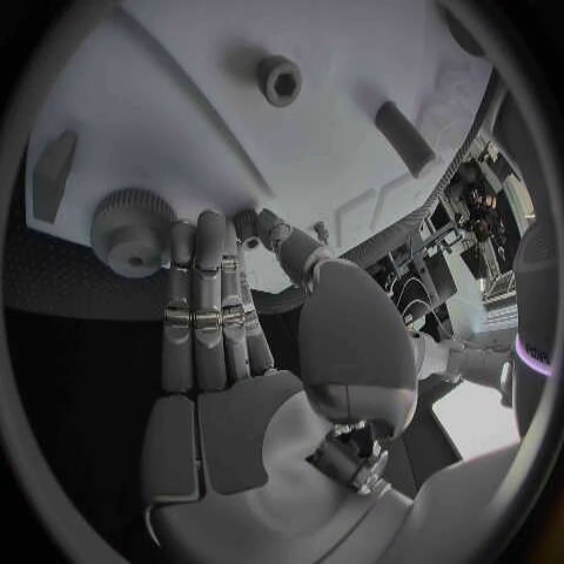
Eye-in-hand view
Between the surface at (x=355, y=225) and the surface at (x=254, y=145), the one closer to the camera is the surface at (x=254, y=145).
The z-distance from the camera to the surface at (x=270, y=289) is 0.33 m.
The depth at the surface at (x=170, y=181) is 0.07 m.
The photo places the surface at (x=329, y=212) at a depth of 0.16 m.
From the viewpoint of this photo, the surface at (x=377, y=140) is 0.09 m away.
The surface at (x=354, y=139) has a depth from the camera of 0.08 m.
The 3D distance between the surface at (x=254, y=145) and the surface at (x=329, y=212) comes to 0.12 m.
